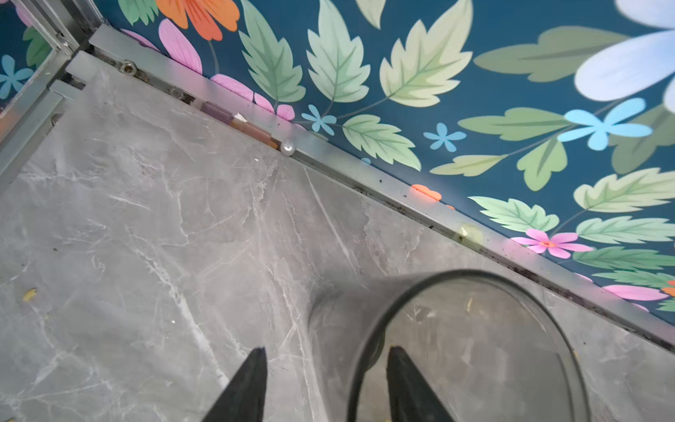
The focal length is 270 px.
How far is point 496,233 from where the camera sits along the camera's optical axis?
295 millimetres

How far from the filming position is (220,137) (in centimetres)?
21.9

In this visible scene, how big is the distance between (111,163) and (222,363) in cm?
15.7

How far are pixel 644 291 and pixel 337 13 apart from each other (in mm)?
396

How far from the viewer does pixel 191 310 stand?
0.19 meters

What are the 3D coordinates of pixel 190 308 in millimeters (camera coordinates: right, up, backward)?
(-104, -64, -189)

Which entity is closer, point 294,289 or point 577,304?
point 294,289

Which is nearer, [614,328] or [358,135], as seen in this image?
[358,135]

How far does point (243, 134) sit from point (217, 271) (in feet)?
0.35

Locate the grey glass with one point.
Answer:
[503,320]

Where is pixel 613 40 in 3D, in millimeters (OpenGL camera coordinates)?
(120, 70, -122)

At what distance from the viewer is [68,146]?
0.19 meters

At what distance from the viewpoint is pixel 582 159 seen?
18.2cm

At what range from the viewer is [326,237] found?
0.743 ft

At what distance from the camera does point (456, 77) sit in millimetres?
161

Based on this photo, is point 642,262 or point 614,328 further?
point 614,328

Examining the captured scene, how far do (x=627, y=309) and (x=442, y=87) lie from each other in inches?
14.07

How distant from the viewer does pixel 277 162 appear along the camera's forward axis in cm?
22.8
